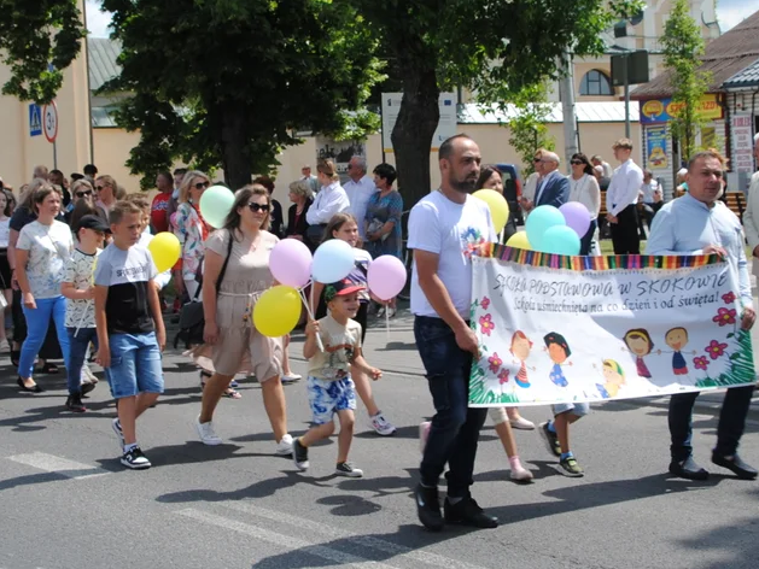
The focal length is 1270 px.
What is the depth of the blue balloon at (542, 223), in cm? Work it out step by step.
Edge pixels: (558, 208), (529, 242)
True span: about 29.9 cm
Apparent span = sqrt((558 - 529)^2 + (242 - 208)^2) = 45 px
Distance = focal length * true span / apparent span = 1270 * 29.9 / 45 = 843.8 cm
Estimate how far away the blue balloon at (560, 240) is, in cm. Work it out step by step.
Edge pixels: (534, 246), (580, 250)
True span: about 29.9 cm
Apparent span = sqrt((580 - 534)^2 + (250 - 246)^2) = 46 px
Distance = focal length * true span / apparent span = 1270 * 29.9 / 46 = 825.5 cm
